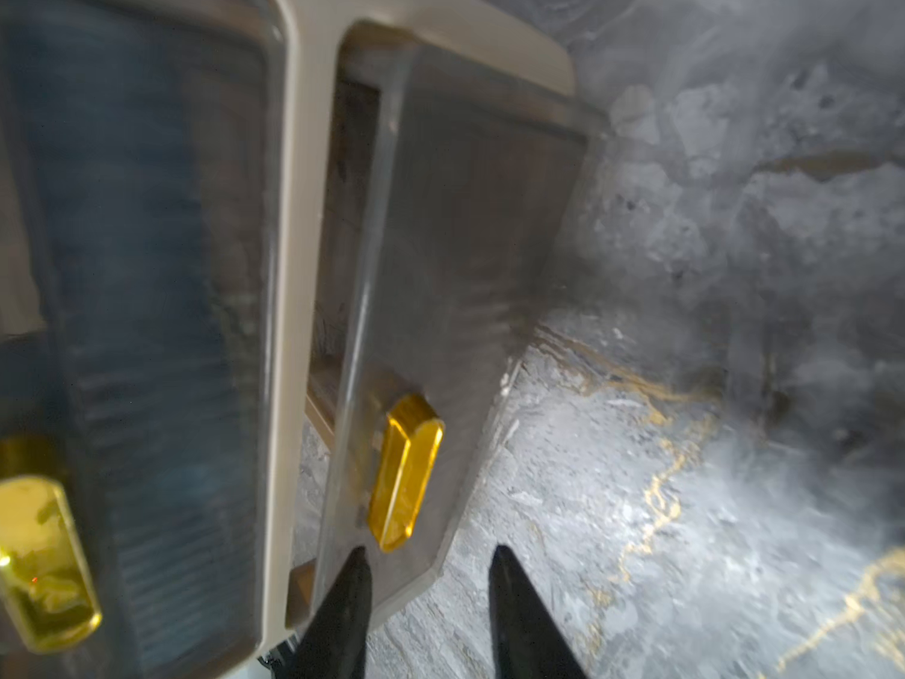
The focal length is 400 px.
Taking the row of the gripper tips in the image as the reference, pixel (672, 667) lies below it.
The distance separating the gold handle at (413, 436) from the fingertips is 3 cm.
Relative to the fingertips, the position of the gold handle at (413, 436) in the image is higher.
